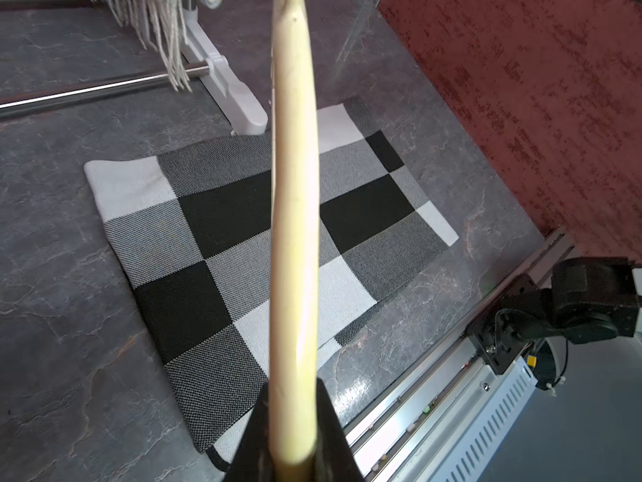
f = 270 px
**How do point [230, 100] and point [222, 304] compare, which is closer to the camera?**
point [222, 304]

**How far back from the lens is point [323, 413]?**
approx. 3.0 inches

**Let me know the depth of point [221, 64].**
approx. 14.4 inches

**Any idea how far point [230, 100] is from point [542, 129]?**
approx. 25.3 inches

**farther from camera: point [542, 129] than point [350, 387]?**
yes

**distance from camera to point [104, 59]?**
approx. 13.4 inches

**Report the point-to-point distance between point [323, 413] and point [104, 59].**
approx. 19.1 inches

